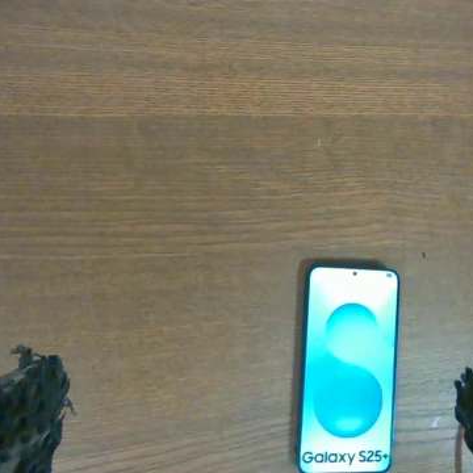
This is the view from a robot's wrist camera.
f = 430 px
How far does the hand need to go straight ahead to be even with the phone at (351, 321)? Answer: 19.9 cm.
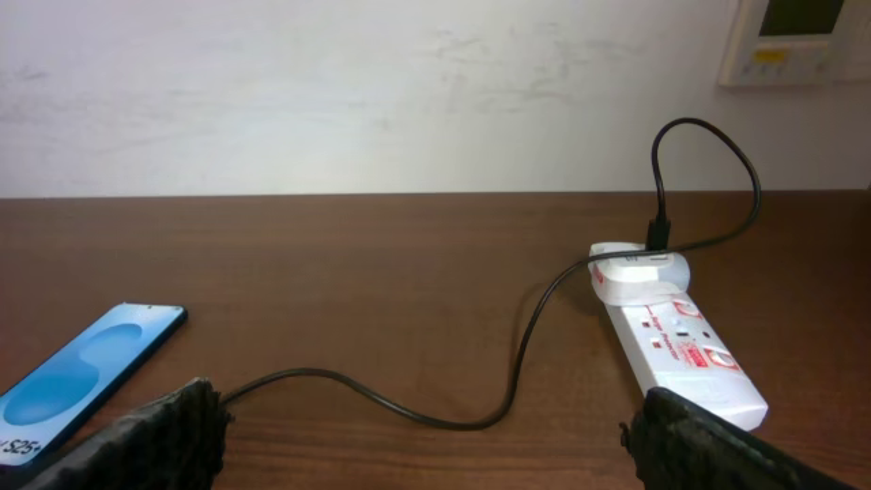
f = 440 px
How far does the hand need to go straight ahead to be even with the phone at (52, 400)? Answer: 15.8 cm.
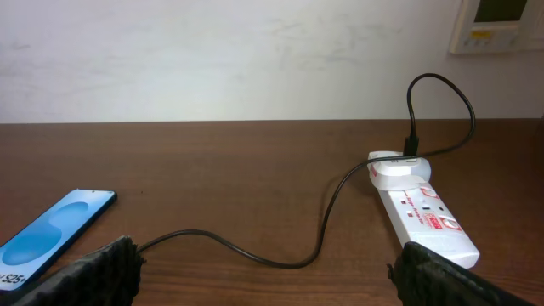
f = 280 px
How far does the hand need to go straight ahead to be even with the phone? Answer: 16.2 cm.
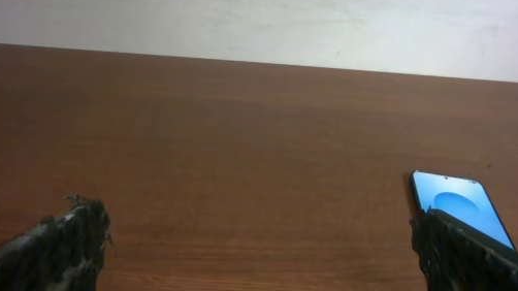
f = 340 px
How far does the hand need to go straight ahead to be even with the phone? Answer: 20.1 cm.
